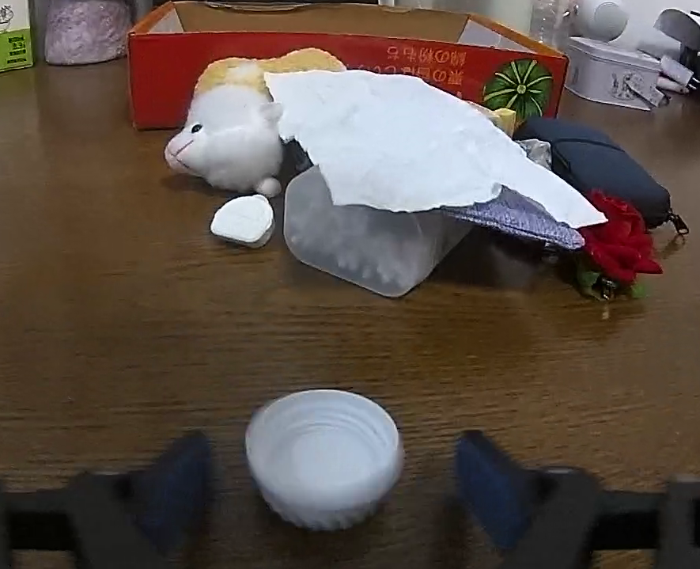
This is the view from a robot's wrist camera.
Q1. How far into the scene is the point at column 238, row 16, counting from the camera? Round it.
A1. roughly 55 cm

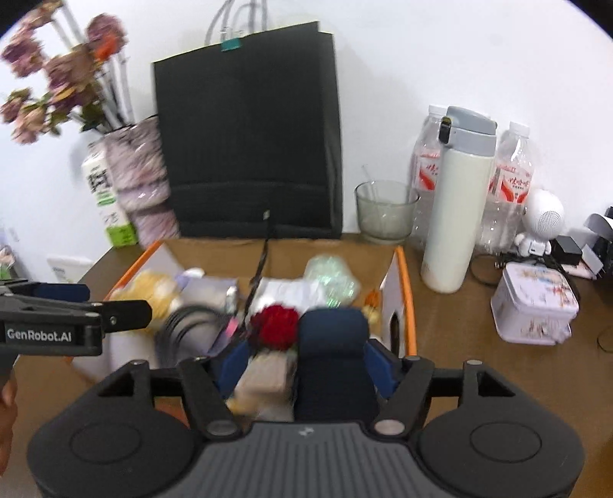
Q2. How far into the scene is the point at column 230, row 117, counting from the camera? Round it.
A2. roughly 31 cm

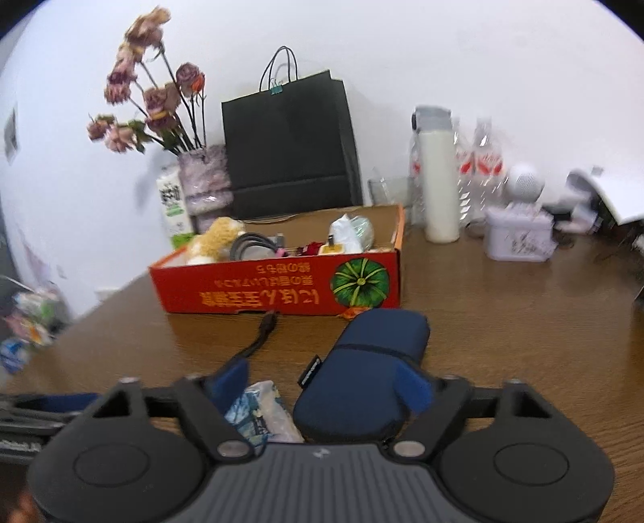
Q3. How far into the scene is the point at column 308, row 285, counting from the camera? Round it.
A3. roughly 30 cm

